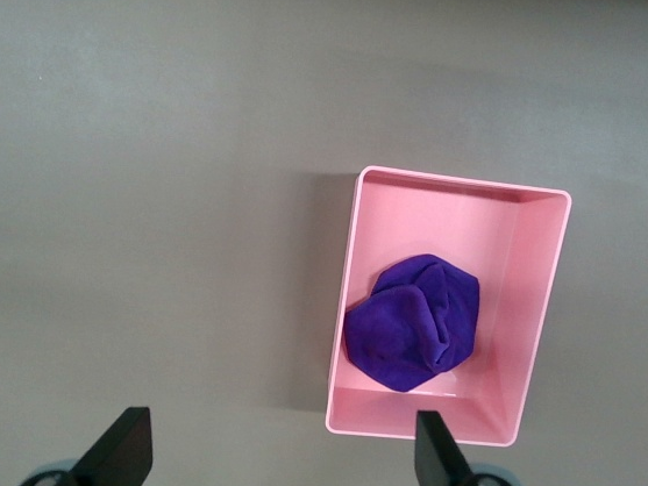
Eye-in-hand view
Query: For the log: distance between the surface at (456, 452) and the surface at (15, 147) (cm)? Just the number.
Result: 63.0
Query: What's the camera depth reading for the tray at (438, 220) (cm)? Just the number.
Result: 59.8
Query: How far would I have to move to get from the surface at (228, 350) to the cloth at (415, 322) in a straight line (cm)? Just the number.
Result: 25.6
